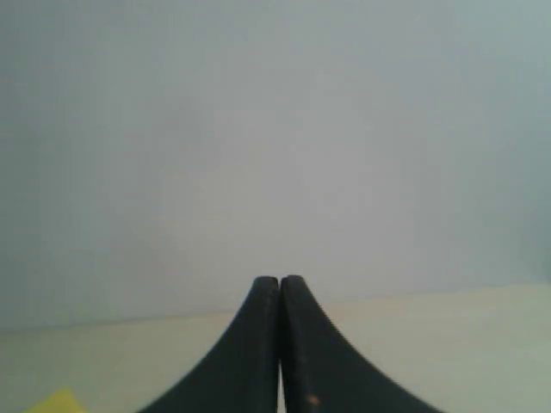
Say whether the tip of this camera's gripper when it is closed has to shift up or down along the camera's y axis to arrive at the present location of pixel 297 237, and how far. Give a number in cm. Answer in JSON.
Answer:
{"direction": "down", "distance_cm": 4.1}

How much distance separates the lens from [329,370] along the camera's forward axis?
0.239ft

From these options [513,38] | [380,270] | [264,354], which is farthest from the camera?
[380,270]

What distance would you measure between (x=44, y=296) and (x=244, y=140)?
442 mm

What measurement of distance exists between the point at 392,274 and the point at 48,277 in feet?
1.851

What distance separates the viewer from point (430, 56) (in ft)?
1.829

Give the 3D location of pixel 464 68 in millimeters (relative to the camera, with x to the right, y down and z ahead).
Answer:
(251, -160, 564)

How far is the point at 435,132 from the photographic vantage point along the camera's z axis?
0.599m

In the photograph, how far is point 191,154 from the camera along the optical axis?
61.1 cm

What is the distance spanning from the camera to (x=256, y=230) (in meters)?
0.666

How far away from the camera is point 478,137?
1.975 ft

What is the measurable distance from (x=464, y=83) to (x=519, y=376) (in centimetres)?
38.9

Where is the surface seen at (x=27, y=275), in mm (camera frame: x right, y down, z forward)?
(-404, 140, 700)

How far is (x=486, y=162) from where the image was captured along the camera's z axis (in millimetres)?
617

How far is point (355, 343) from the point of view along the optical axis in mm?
638

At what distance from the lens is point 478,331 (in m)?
0.633

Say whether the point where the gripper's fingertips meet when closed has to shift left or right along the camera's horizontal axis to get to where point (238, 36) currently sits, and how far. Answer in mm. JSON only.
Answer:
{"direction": "left", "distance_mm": 47}

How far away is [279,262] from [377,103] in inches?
11.57

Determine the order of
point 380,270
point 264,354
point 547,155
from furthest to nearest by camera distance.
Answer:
point 380,270, point 547,155, point 264,354

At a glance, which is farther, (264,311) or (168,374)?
(168,374)

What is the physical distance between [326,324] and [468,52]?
1.849 ft

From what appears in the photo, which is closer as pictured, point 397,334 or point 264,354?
point 264,354

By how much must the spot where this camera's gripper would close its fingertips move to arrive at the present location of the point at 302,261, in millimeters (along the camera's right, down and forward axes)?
(45, 84, 572)

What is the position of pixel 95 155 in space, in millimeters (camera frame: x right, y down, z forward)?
(-256, -50, 611)

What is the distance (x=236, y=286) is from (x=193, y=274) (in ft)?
0.243

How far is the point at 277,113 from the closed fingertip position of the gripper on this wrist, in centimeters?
48.7

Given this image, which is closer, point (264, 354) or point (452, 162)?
point (264, 354)
